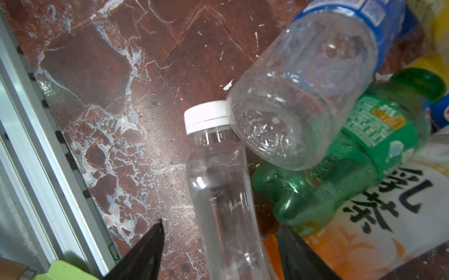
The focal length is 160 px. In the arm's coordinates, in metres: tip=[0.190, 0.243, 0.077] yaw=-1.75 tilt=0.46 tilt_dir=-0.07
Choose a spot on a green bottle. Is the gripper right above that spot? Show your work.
Green bottle: at (352, 169)
Going straight down, the gripper lands at: (220, 192)
Offset right in the image ≈ 0.085 m
Offset up in the image ≈ 0.033 m
Image right, in the arm's axes = (cos(yaw), sin(yaw)) = (cos(-1.75), sin(-1.75)) = (-0.178, -0.984)
Image up, in the arm's axes = (-sin(yaw), cos(yaw)) = (0.984, -0.178)
Move = offset right × image right + offset up × image up = 0.085 × (-0.178, -0.984) + 0.033 × (0.984, -0.178) = (0.017, -0.090) m
New position = tip + move = (0.190, 0.243) + (0.017, -0.090) = (0.207, 0.153) m
Length of the move = √(0.017² + (-0.090)²) = 0.092 m
Lined up (within 0.02 m)? 0.092 ≥ 0.02, so no
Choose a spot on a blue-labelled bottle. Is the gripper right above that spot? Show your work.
Blue-labelled bottle: at (303, 97)
Going straight down, the gripper lands at: (220, 192)
Offset right in the image ≈ 0.042 m
Offset up in the image ≈ 0.070 m
Image right, in the arm's axes = (cos(yaw), sin(yaw)) = (cos(-1.75), sin(-1.75)) = (-0.178, -0.984)
Image up, in the arm's axes = (-sin(yaw), cos(yaw)) = (0.984, -0.178)
Move = offset right × image right + offset up × image up = 0.042 × (-0.178, -0.984) + 0.070 × (0.984, -0.178) = (0.061, -0.054) m
New position = tip + move = (0.190, 0.243) + (0.061, -0.054) = (0.251, 0.189) m
Length of the move = √(0.061² + (-0.054)²) = 0.081 m
Lined up (within 0.02 m)? 0.081 ≥ 0.02, so no
